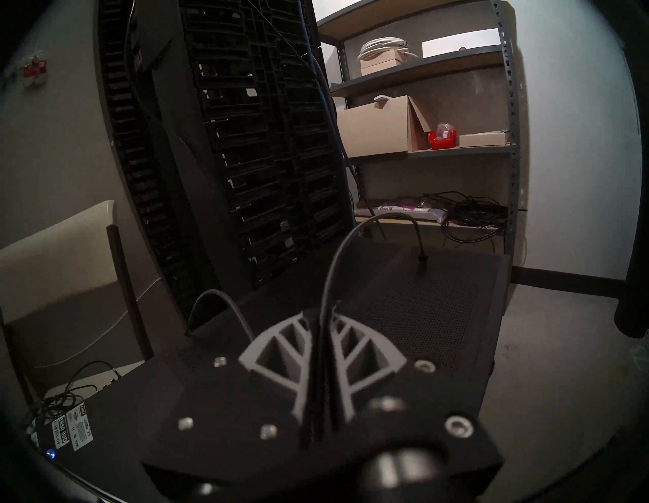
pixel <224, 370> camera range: 72 mm
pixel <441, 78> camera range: 1122 mm
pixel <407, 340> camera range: 242 mm
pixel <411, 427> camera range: 52 mm
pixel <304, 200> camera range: 492 mm
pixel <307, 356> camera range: 83 mm
